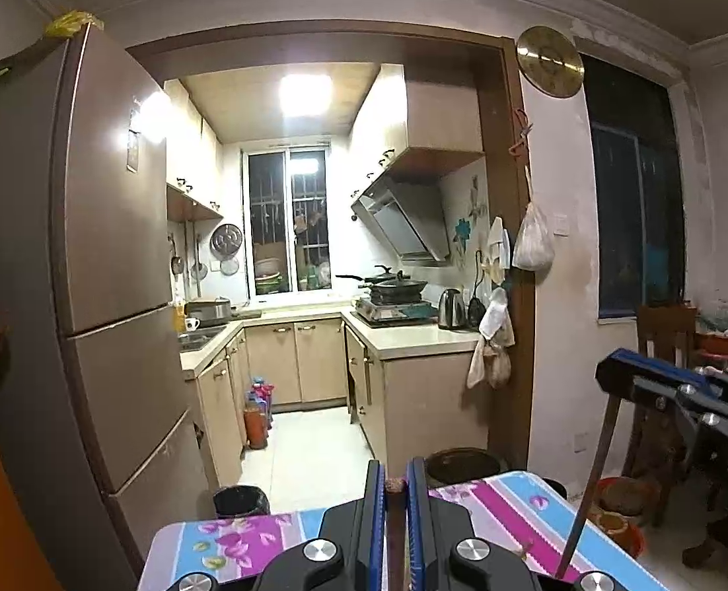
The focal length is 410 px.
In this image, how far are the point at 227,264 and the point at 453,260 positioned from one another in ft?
6.595

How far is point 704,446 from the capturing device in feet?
0.308

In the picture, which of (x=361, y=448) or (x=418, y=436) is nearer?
(x=418, y=436)

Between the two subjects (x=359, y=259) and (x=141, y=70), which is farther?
(x=359, y=259)

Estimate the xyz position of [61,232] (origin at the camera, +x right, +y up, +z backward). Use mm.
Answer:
(-594, 153, -636)

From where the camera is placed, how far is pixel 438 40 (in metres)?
1.399

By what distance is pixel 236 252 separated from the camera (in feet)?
11.160

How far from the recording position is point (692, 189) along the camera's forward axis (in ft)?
5.675

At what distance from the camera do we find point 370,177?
245.2cm

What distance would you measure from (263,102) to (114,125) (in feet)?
6.514

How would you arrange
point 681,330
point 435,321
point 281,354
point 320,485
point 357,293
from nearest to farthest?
point 681,330
point 320,485
point 435,321
point 281,354
point 357,293

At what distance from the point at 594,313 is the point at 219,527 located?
5.373 feet

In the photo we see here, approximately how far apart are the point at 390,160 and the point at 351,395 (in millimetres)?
1779

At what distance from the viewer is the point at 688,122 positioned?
1.675 meters

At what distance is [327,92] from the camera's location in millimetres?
2508

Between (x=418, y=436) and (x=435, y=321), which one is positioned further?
(x=435, y=321)

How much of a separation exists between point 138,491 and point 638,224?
2.283 metres

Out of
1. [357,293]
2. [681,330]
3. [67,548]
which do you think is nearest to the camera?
[67,548]

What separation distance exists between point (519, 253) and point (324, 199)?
251.2 centimetres

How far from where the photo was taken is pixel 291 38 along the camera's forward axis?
4.384ft

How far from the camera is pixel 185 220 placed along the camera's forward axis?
10.384ft

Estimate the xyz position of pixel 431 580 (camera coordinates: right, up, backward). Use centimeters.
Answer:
(1.3, -5.6, -6.5)

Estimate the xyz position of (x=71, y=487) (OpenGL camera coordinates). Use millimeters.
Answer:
(-673, -390, -665)
